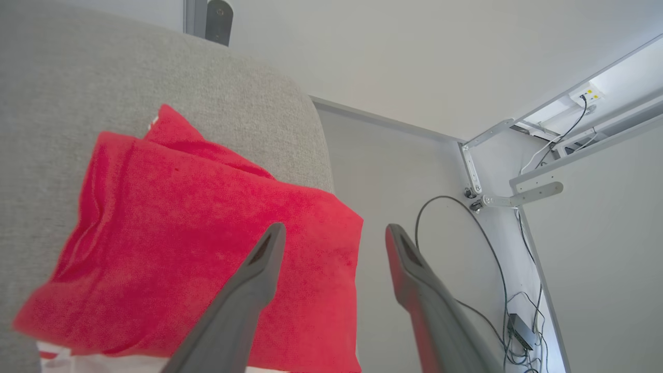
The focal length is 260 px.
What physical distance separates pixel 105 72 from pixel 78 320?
0.20 meters

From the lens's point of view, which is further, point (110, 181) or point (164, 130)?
point (164, 130)

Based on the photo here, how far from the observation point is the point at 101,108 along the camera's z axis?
0.20 m

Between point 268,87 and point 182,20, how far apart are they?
0.750ft

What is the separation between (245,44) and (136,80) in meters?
0.36

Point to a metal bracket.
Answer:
[518, 198]

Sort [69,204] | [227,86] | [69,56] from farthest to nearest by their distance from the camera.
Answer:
[227,86]
[69,56]
[69,204]

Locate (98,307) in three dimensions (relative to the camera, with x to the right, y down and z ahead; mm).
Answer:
(-129, 67, 136)

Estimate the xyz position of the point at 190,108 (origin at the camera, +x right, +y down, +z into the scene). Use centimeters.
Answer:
(-13.7, -7.7, 24.7)

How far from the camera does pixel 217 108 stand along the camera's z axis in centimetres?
26.5

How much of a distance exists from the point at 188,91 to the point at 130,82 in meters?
0.05

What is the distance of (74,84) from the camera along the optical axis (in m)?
0.20

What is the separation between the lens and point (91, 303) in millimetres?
135

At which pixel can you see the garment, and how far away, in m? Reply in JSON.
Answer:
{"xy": [181, 217], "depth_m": 0.172}

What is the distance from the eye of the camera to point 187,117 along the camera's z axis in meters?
0.24

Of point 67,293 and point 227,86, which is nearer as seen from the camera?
point 67,293

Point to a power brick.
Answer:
[520, 331]

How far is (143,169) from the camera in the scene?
0.17m

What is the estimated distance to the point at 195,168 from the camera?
0.616 feet

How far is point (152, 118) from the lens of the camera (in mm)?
221
